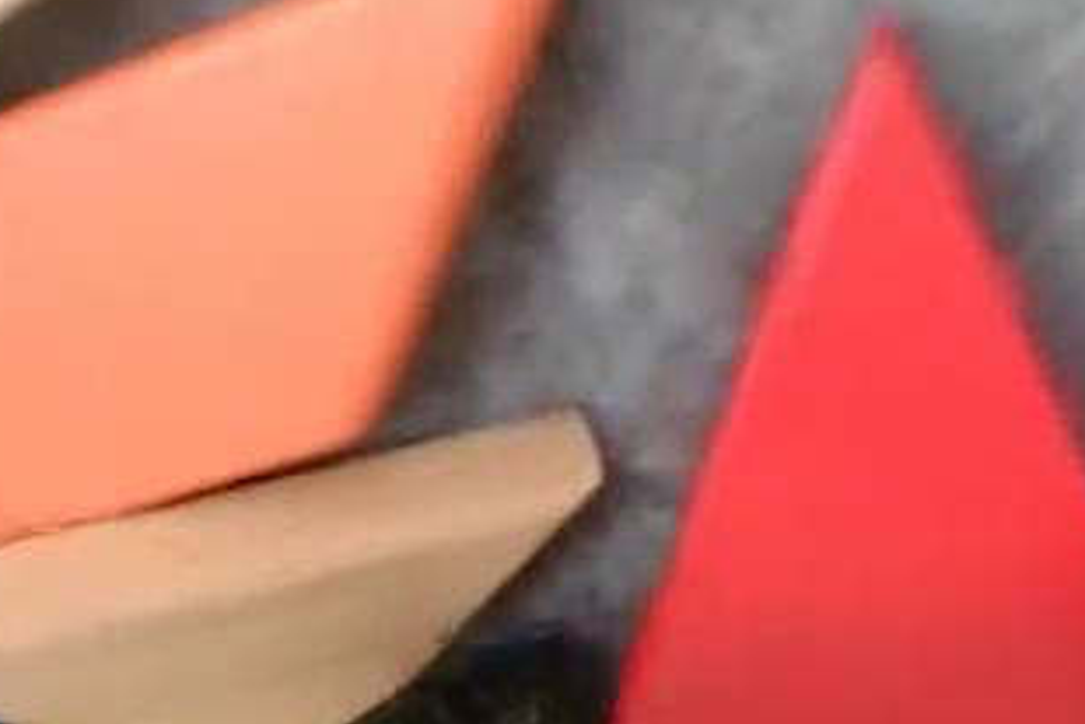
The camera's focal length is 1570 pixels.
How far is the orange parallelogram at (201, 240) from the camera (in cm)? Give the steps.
Physical span ≈ 2.5 cm
Opposite edges: (128, 61), (293, 462)
Span in pixels = √((293 - 128)² + (462 - 61)²) = 434 px
Distance from the camera = focal length · physical span / span in pixels = 1570 · 2.5 / 434 = 9.0 cm
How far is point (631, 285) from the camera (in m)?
0.10
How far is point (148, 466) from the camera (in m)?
0.10
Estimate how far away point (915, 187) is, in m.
0.09
